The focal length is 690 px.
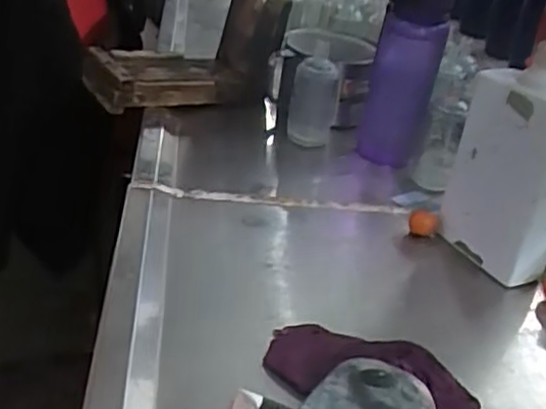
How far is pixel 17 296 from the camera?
1.605 m

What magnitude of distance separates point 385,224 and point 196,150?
0.269 meters

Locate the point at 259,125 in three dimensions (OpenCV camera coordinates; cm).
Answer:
(-1.7, -10.0, 87.1)

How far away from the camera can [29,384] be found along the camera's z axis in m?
1.213

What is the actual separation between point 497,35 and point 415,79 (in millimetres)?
489

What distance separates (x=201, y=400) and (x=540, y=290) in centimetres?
34.4

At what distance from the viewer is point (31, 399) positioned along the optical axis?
118.3 centimetres

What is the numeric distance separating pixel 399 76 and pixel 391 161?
10.4 cm

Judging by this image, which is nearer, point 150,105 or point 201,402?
point 201,402

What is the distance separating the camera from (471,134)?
0.643 m

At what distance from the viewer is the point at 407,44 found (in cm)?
78.7

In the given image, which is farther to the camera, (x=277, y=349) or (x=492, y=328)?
(x=492, y=328)

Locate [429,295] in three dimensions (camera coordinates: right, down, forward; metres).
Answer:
(0.138, 0.080, 0.604)

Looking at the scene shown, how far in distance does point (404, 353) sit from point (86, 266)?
44.71 inches

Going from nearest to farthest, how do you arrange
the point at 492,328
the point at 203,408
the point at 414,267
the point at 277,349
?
the point at 203,408 < the point at 277,349 < the point at 492,328 < the point at 414,267

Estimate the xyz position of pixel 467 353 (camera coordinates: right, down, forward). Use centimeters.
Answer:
(15.2, 11.7, 53.7)

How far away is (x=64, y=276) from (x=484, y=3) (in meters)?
1.033

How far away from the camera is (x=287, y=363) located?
48.8 cm

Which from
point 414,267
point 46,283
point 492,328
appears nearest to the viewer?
point 492,328

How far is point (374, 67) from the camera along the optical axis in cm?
84.5

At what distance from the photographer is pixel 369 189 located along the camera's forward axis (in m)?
0.787

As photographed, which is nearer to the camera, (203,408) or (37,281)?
(203,408)

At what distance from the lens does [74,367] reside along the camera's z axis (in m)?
1.244
